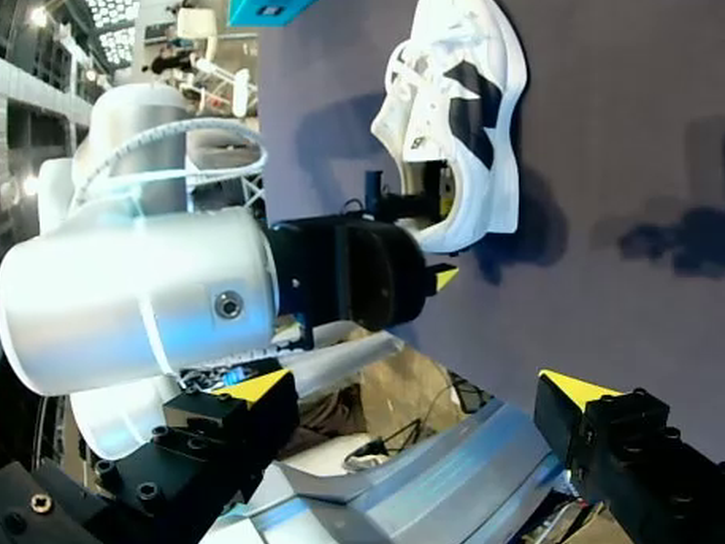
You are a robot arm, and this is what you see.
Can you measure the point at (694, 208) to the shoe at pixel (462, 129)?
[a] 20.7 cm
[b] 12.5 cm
a
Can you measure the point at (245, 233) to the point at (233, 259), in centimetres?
1.8 cm
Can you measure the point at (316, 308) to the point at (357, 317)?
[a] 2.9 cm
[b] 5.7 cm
a
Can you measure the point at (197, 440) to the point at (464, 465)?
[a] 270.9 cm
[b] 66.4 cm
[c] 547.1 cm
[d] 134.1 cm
b
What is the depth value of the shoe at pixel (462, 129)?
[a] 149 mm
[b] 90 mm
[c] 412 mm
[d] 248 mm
d
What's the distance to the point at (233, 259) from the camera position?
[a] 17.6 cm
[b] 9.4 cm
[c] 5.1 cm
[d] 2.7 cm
a
